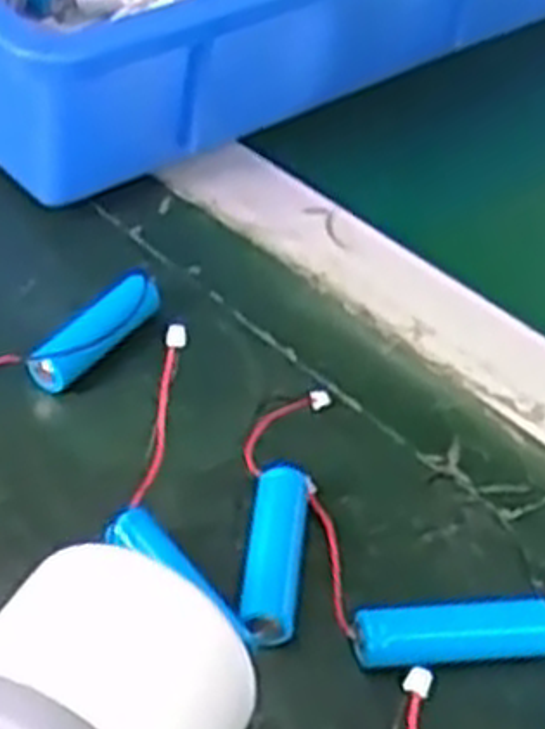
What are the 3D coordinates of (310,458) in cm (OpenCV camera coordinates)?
(1.1, 2.7, 37.1)

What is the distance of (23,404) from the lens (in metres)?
0.378

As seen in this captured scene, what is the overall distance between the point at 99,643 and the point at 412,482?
0.129 m

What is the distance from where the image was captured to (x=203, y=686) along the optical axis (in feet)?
0.914

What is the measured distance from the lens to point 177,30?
0.395 meters

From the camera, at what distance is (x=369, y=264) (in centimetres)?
44.8

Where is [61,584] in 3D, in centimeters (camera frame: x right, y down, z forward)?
(-4.7, 4.9, 28.1)

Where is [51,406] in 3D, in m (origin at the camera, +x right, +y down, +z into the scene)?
(-0.068, 0.013, 0.383)

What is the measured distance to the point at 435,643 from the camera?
328 mm

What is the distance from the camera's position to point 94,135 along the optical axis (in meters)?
0.413

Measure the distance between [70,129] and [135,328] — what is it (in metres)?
0.070

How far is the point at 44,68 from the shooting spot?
38.7cm

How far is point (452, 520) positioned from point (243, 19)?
0.582 feet

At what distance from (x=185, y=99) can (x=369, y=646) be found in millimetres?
200

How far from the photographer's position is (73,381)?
384 mm

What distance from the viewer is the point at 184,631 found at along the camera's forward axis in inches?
10.95

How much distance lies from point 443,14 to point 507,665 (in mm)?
277
